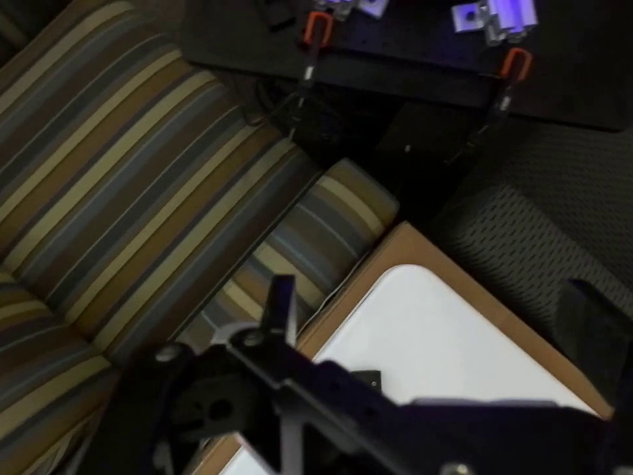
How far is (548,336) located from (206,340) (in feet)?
1.666

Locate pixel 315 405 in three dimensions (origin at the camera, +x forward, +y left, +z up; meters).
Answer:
(0.086, 0.000, -0.030)

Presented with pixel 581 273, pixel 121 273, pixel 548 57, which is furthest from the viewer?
pixel 121 273

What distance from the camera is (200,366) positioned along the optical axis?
11.3cm

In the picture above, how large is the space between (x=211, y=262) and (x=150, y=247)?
113mm

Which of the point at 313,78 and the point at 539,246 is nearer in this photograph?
the point at 313,78

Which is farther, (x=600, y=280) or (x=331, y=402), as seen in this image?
(x=600, y=280)

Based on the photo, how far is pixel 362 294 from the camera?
2.166 feet

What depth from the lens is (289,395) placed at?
0.093 m

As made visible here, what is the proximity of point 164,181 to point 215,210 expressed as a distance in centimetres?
10.8

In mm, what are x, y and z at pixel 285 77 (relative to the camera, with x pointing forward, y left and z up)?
(624, 39, 205)

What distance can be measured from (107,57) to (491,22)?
704 mm

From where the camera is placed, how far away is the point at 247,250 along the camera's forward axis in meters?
0.891

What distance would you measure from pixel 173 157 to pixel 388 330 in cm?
53.1

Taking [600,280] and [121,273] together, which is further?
[121,273]

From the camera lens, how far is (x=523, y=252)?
0.714 m

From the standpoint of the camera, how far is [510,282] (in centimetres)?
71.4

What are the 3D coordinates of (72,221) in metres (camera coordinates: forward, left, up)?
(0.894, 0.437, 0.028)

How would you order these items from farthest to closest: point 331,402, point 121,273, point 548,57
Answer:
point 121,273 > point 548,57 > point 331,402

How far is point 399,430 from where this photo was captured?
7.7 cm

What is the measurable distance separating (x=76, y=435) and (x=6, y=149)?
0.546 m

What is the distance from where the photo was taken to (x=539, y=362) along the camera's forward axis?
65.3cm

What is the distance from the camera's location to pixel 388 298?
2.095 feet
